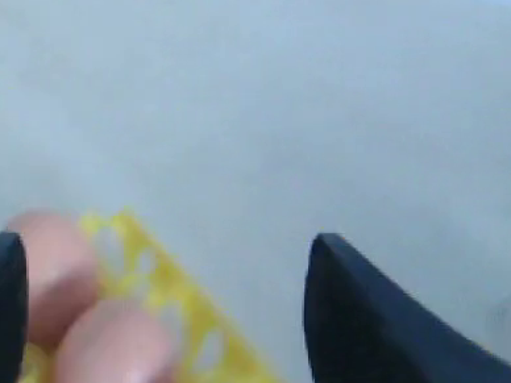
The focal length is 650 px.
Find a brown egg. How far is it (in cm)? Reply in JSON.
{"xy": [116, 356], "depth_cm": 21.1}
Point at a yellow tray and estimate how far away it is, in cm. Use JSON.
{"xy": [219, 365], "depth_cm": 26.9}
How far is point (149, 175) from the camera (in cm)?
38.4
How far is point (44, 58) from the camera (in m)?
0.470
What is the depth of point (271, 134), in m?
0.419
